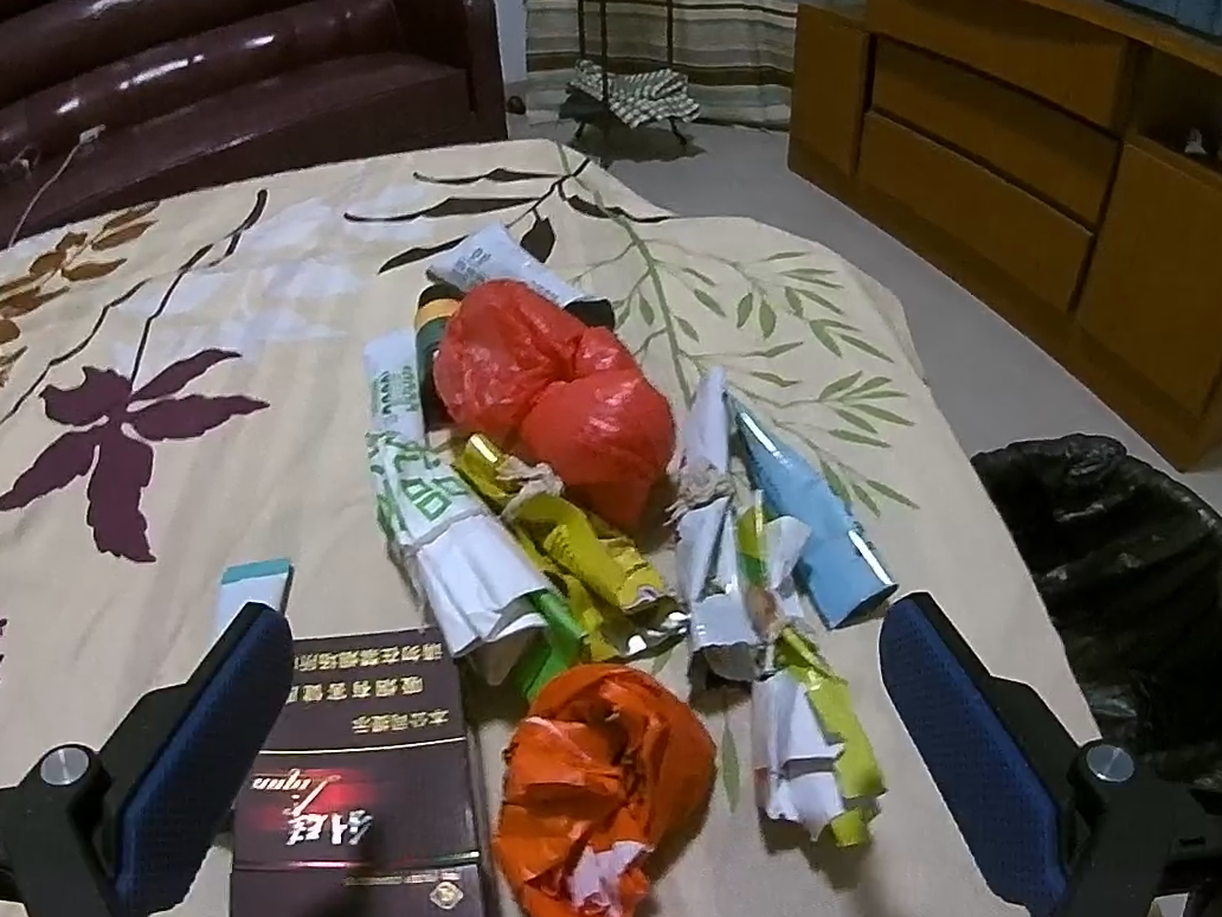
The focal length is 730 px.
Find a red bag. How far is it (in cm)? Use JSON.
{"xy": [523, 374], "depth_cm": 22.8}
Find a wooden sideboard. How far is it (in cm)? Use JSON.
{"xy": [1010, 123], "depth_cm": 114.1}
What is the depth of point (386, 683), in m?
0.156
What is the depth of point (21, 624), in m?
0.183
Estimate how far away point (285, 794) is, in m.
0.134
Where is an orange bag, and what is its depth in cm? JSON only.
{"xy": [609, 764], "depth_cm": 13.4}
